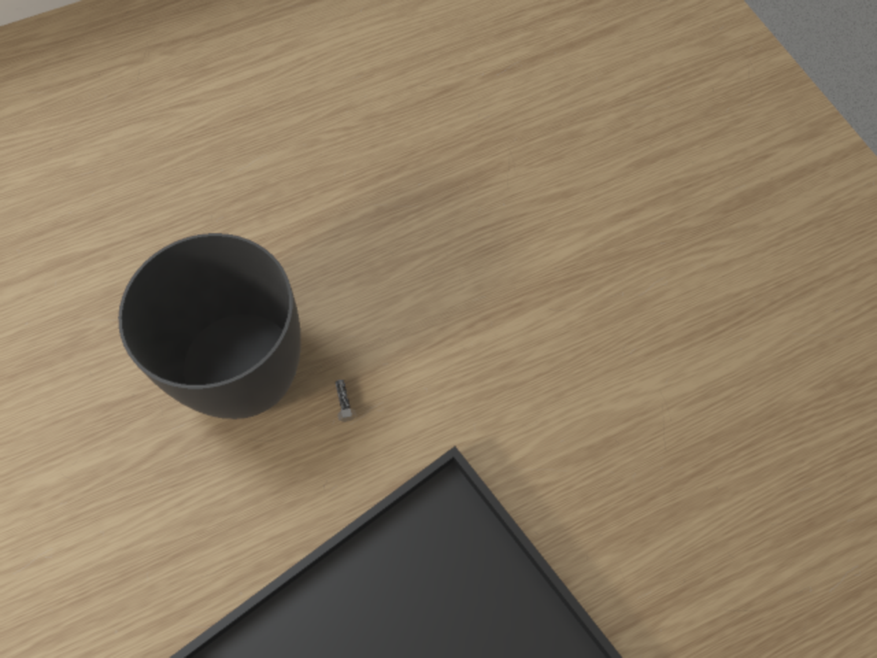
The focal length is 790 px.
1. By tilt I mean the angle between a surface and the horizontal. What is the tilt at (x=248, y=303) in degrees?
about 76°
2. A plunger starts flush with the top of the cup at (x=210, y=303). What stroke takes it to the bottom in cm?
about 8 centimeters
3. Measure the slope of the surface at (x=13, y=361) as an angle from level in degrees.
about 0°
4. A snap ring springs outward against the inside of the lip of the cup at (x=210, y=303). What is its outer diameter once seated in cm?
about 9 centimeters
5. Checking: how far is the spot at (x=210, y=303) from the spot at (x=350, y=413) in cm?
about 11 centimeters
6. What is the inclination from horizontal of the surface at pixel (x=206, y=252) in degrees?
about 88°
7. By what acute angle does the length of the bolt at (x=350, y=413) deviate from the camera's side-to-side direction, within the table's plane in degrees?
about 76°
